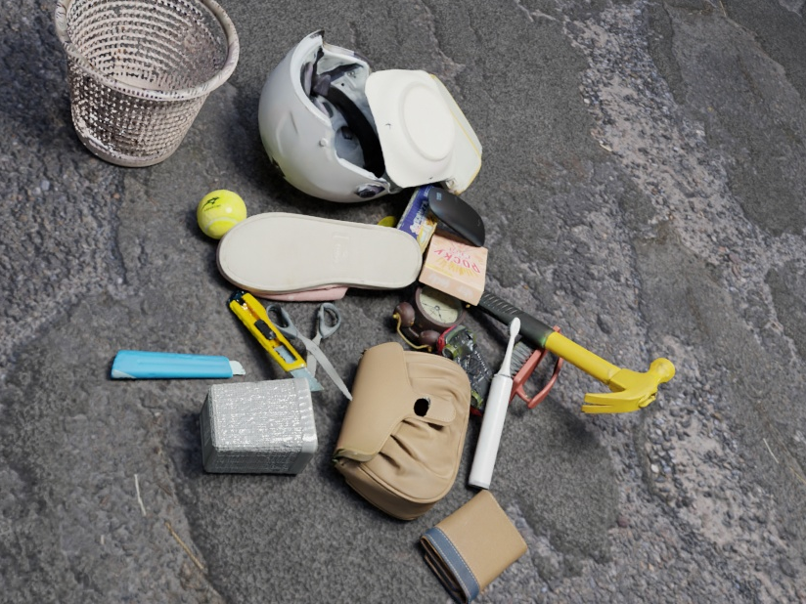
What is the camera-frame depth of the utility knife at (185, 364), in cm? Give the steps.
Opposite edges: (111, 365), (241, 365)
Actual size across the line of sight ≈ 15.3 cm
Size in pixels = 241 − 111 = 130 px
Focal length ≈ 900 px
Distance = focal length × actual size ÷ size in pixels = 900 × 15.3 ÷ 130 = 105.9 cm
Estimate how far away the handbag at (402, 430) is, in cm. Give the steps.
Opposite edges: (427, 352), (383, 512)
Actual size across the line of sight ≈ 19.7 cm
Size in pixels = √((427 − 383)² + (512 − 352)²) = 166 px
Distance = focal length × actual size ÷ size in pixels = 900 × 19.7 ÷ 166 = 106.8 cm
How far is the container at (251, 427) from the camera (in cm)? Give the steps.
Opposite edges: (200, 426), (316, 427)
Actual size across the line of sight ≈ 13.0 cm
Size in pixels = √((316 − 200)² + (427 − 426)²) = 116 px
Distance = focal length × actual size ÷ size in pixels = 900 × 13.0 ÷ 116 = 100.9 cm
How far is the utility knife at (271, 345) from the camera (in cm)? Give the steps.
Opposite edges: (234, 292), (317, 391)
Actual size across the line of sight ≈ 15.8 cm
Size in pixels = √((317 − 234)² + (391 − 292)²) = 129 px
Distance = focal length × actual size ÷ size in pixels = 900 × 15.8 ÷ 129 = 110.2 cm
